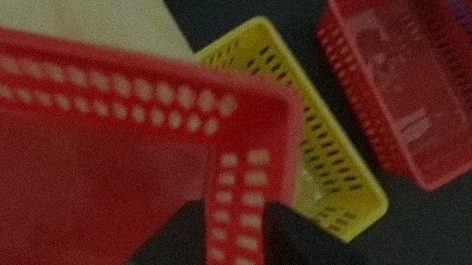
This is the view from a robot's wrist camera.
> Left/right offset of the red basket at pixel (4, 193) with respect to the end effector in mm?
80 millimetres left
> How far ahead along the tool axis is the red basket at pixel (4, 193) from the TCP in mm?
56 millimetres
